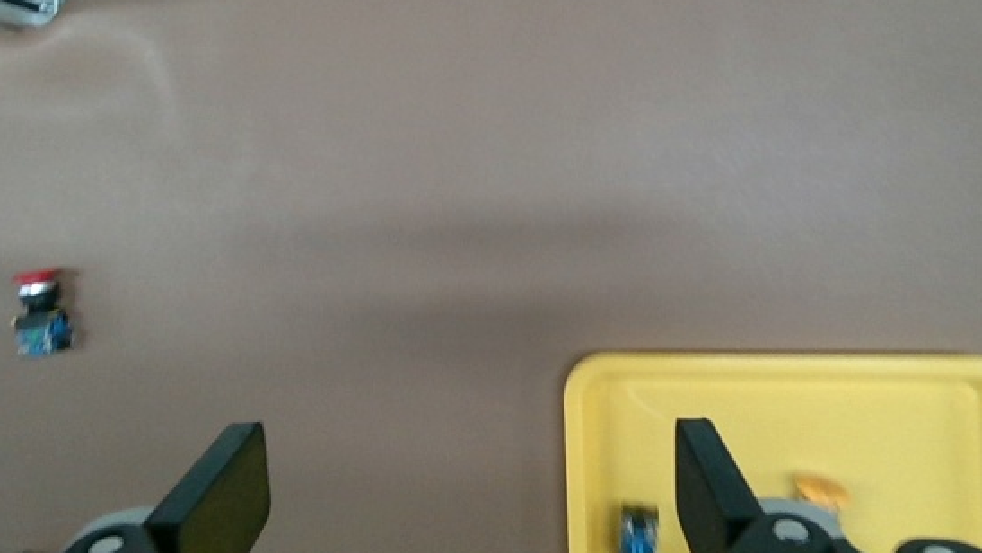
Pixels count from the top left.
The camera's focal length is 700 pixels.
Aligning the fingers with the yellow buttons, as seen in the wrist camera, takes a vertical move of 10.2 inches down.
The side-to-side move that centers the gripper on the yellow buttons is 4.3 inches to the right.
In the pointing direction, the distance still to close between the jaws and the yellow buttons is 13.1 inches.
